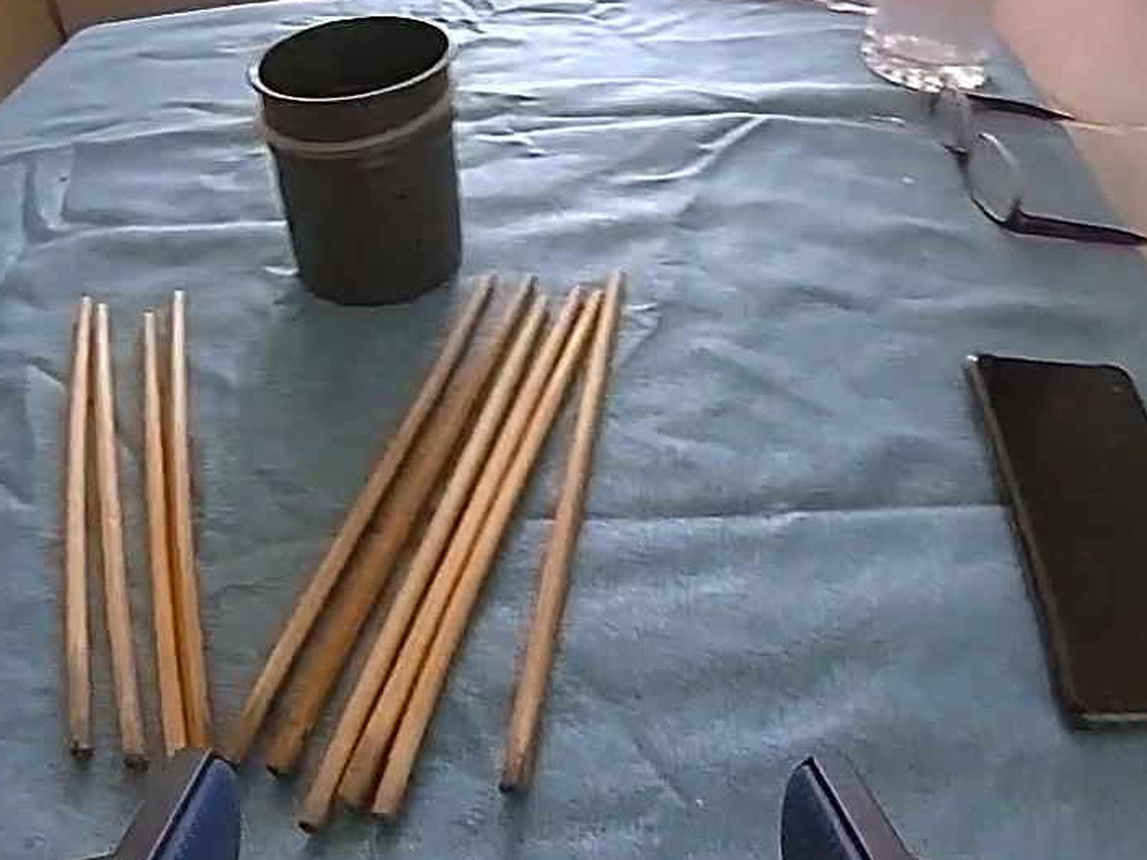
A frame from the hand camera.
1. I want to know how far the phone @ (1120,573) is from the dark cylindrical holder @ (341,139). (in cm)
About 31 centimeters.
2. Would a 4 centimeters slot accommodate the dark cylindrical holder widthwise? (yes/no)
No.
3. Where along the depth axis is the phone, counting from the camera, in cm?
About 28 centimeters.
